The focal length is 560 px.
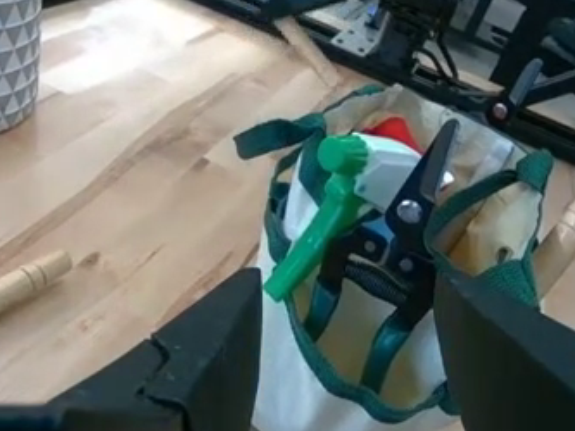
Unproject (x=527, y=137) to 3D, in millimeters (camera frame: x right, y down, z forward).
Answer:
(307, -101, 704)

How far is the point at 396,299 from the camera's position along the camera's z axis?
0.22 metres

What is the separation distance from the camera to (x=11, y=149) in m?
0.42

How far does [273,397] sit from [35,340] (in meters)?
0.14

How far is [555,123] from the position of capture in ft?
2.43

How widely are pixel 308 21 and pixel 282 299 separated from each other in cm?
63.5

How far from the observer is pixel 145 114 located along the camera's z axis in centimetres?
50.8

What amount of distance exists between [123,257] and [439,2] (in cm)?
49.8

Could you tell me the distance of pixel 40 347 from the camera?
301 mm

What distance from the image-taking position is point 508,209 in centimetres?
26.5

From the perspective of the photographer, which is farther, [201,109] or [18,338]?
[201,109]

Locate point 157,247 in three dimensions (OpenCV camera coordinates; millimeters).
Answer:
(-88, 21, 383)

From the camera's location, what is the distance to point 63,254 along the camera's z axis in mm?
330

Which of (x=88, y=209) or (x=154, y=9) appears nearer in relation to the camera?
(x=88, y=209)

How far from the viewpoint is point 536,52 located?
0.94 meters

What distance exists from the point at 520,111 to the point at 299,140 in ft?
1.91

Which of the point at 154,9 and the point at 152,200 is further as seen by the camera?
the point at 154,9
